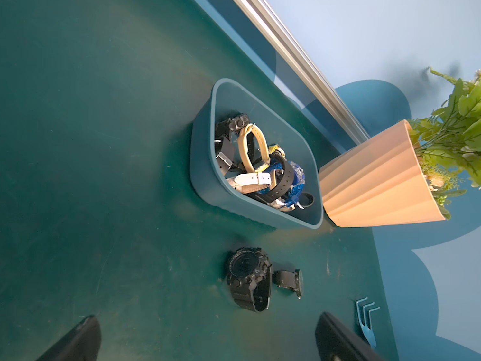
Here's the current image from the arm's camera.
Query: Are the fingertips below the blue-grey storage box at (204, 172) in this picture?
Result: yes
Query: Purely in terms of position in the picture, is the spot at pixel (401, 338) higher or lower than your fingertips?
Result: lower
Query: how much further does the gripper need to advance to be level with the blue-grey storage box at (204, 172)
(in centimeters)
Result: approximately 16.7 cm
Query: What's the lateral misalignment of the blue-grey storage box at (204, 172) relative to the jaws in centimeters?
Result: 0.6 cm left
